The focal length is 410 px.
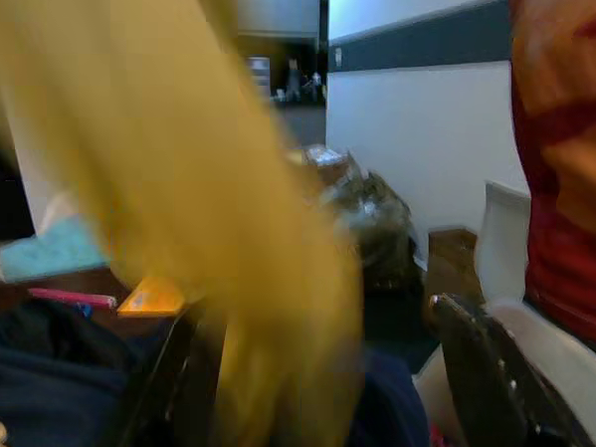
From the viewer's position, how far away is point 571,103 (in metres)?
0.342

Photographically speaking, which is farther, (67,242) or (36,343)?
(67,242)

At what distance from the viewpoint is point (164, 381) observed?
7.3cm

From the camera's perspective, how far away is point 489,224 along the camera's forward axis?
38.09 inches

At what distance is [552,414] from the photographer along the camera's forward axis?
2.63 inches

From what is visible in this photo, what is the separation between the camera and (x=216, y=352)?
9.2 cm

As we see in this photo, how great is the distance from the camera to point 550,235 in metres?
0.415

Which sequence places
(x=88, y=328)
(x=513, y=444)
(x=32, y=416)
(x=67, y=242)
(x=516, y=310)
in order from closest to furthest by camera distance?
(x=513, y=444), (x=32, y=416), (x=88, y=328), (x=516, y=310), (x=67, y=242)

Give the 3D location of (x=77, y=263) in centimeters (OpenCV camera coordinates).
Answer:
(-43.7, 7.9, 81.0)

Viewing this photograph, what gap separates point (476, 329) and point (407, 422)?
0.185 meters

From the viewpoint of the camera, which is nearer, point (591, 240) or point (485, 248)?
point (591, 240)

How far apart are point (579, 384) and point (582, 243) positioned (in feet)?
0.440

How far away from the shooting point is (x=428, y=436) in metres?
0.252

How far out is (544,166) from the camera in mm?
399

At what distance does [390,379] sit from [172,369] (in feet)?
0.762

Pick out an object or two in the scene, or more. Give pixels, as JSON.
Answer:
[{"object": "blurred yellow cloth", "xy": [183, 190]}]

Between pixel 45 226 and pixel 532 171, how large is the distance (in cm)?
98.2

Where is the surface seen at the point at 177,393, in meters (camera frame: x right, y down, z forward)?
(-0.021, 0.030, 0.072)
